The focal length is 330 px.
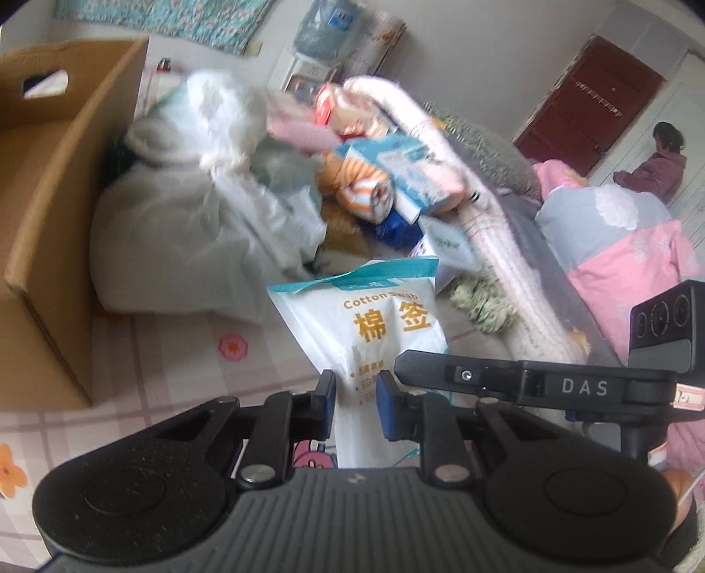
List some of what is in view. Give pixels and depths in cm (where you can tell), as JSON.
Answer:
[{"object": "open cardboard box", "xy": [49, 212]}, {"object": "rolled blanket", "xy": [485, 221], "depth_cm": 44.1}, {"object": "white plastic bag", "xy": [198, 207], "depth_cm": 17.7}, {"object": "orange striped roll", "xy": [361, 185], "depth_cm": 32.3}]

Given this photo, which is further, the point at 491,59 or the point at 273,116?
the point at 491,59

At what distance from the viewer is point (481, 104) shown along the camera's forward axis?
211.8cm

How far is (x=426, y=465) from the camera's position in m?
0.064

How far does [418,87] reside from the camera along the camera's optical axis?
1874 mm

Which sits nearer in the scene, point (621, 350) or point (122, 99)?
point (122, 99)

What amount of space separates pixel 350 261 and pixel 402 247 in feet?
0.301

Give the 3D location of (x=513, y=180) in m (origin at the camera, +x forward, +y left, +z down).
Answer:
(0.662, -0.362, -0.277)

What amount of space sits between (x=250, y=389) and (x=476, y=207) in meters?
0.390

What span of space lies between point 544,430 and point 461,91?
2566 mm

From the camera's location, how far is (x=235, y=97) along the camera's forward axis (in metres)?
0.205

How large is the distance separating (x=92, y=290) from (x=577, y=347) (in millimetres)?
515

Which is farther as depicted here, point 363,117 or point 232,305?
point 363,117

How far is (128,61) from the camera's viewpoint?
7.00 inches

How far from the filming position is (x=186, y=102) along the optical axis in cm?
19.9

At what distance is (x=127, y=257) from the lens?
0.510 feet

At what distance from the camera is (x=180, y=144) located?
0.185 m

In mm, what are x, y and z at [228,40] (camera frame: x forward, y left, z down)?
(1244, 675, -1379)
